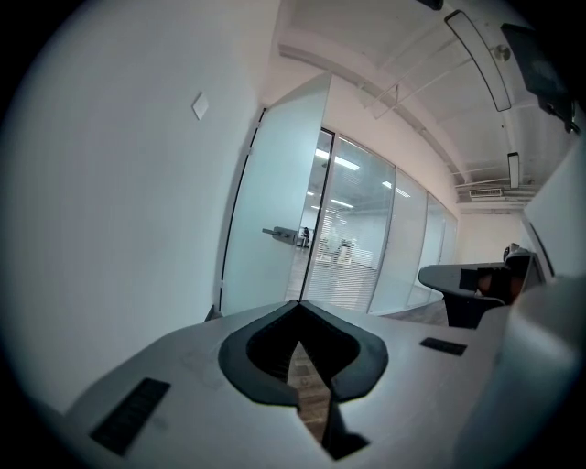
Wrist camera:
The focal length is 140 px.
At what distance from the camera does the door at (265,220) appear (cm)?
91.1cm
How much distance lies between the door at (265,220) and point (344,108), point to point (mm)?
1951mm
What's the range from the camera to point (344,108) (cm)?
147.1cm
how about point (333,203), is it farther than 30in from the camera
yes
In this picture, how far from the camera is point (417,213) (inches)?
77.1in
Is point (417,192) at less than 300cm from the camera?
yes
